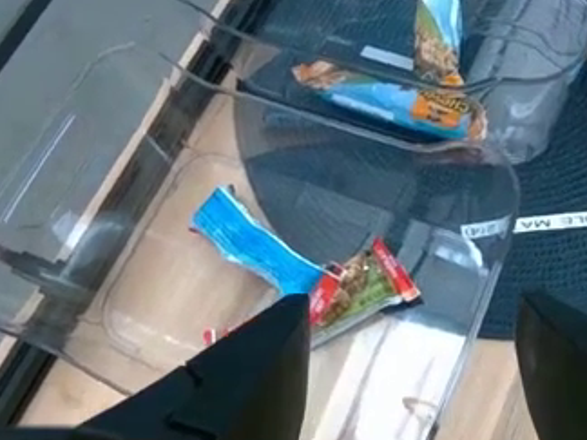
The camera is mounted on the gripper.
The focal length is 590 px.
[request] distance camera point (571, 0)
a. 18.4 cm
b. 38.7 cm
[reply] b
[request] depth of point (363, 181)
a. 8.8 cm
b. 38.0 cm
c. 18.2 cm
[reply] b
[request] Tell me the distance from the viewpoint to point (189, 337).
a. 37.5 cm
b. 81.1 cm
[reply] a
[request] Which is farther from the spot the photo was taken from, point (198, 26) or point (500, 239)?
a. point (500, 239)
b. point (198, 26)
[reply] b
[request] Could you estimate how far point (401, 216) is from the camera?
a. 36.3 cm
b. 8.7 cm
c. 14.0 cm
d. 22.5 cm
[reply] a
